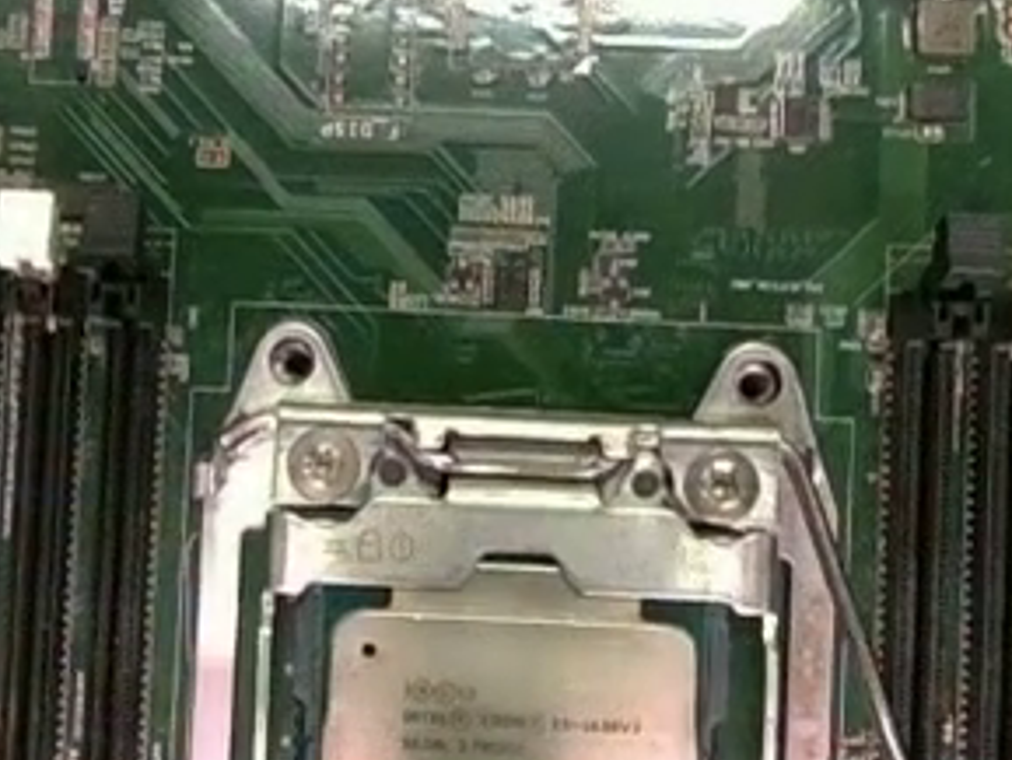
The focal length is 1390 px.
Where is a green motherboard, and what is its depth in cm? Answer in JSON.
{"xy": [383, 85], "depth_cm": 17.1}
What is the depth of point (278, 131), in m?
0.171
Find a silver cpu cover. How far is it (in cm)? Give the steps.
Position in the image: (513, 653)
Endpoints: (189, 711), (832, 741)
Size in the image = sqrt((832 - 189)**2 + (741 - 711)**2) = 644 px
Physical size ~ 7.6 cm
Distance from the camera = focal length * physical size / size in the image = 1390 * 7.6 / 644 = 16.4 cm
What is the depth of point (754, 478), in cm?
16.1
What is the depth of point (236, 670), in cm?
16.6
